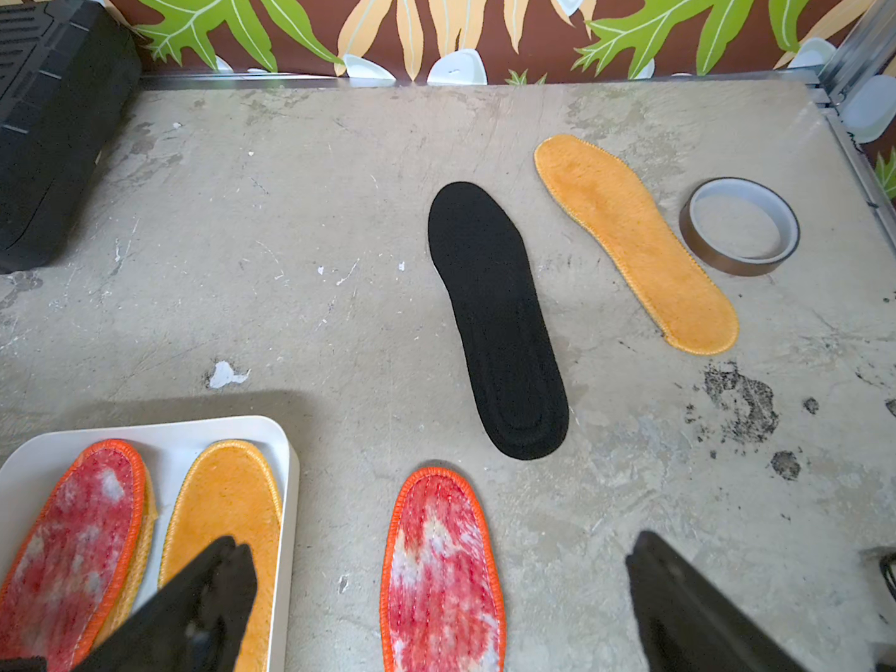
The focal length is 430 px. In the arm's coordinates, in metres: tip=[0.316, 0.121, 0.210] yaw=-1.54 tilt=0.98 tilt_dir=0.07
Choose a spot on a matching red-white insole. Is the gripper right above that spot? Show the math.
Matching red-white insole: pixel (442, 620)
Spot straight below the gripper: (451, 570)
Offset right in the image ≈ -0.006 m
Offset up in the image ≈ -0.024 m
Image right, in the arm's axes = (cos(yaw), sin(yaw)) = (cos(-1.54), sin(-1.54)) = (0.031, -1.000)
Image up, in the arm's axes = (-sin(yaw), cos(yaw)) = (1.000, 0.031)
Move = offset right × image right + offset up × image up = -0.006 × (0.031, -1.000) + (-0.024) × (1.000, 0.031) = (-0.024, 0.005) m
Goal = tip + move = (0.316, 0.121) + (-0.024, 0.005) = (0.292, 0.126) m
Length of the move = √((-0.024)² + 0.005²) = 0.025 m
Lined up (within 0.02 m)? 0.025 ≥ 0.02, so no
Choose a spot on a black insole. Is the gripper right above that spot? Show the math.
Black insole: pixel (498, 325)
Spot straight below the gripper: (451, 570)
Offset right in the image ≈ 0.040 m
Offset up in the image ≈ 0.157 m
Image right, in the arm's axes = (cos(yaw), sin(yaw)) = (cos(-1.54), sin(-1.54)) = (0.031, -1.000)
Image up, in the arm's axes = (-sin(yaw), cos(yaw)) = (1.000, 0.031)
Move = offset right × image right + offset up × image up = 0.040 × (0.031, -1.000) + 0.157 × (1.000, 0.031) = (0.158, -0.035) m
Goal = tip + move = (0.316, 0.121) + (0.158, -0.035) = (0.474, 0.086) m
Length of the move = √(0.158² + (-0.035)²) = 0.162 m
Lined up (within 0.02 m)? 0.162 ≥ 0.02, so no
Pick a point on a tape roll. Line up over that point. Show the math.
Tape roll: pixel (739, 227)
Spot straight below the gripper: (451, 570)
Offset right in the image ≈ 0.254 m
Offset up in the image ≈ 0.243 m
Image right, in the arm's axes = (cos(yaw), sin(yaw)) = (cos(-1.54), sin(-1.54)) = (0.031, -1.000)
Image up, in the arm's axes = (-sin(yaw), cos(yaw)) = (1.000, 0.031)
Move = offset right × image right + offset up × image up = 0.254 × (0.031, -1.000) + 0.243 × (1.000, 0.031) = (0.251, -0.246) m
Goal = tip + move = (0.316, 0.121) + (0.251, -0.246) = (0.567, -0.125) m
Length of the move = √(0.251² + (-0.246)²) = 0.351 m
Lined up before the move (within 0.02 m)? 0.351 ≥ 0.02, so no
